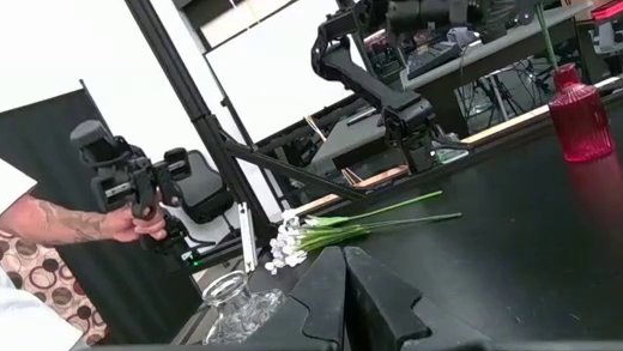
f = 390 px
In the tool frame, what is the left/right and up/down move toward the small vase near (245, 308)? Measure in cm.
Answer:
7.3 cm to the left and 16.6 cm down.
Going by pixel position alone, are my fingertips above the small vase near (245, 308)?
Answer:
Yes.
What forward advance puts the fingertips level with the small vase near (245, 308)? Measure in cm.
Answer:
20.4 cm.
